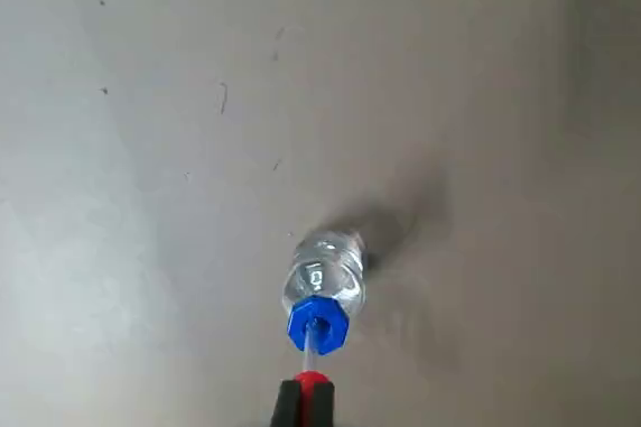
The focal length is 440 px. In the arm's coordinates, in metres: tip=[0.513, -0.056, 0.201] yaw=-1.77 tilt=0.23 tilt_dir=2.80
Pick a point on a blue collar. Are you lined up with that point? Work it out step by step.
Blue collar: pixel (315, 324)
Going straight down, the gripper lands at: (327, 260)
Offset right in the picture: about -0.005 m
Offset up in the picture: about -0.017 m
Picture right, in the arm's axes = (cos(yaw), sin(yaw)) = (cos(-1.77), sin(-1.77)) = (-0.198, -0.980)
Picture up, in the arm's axes = (-sin(yaw), cos(yaw)) = (0.980, -0.198)
Move = offset right * picture right + offset up * picture up = -0.005 * (-0.198, -0.980) + (-0.017) * (0.980, -0.198) = (-0.016, 0.008) m
Goal = tip + move = (0.513, -0.056) + (-0.016, 0.008) = (0.497, -0.048) m
Distance to move = sqrt((-0.016)^2 + 0.008^2) = 0.018 m
Lined up (within 0.02 m)? 0.018 < 0.02, so yes
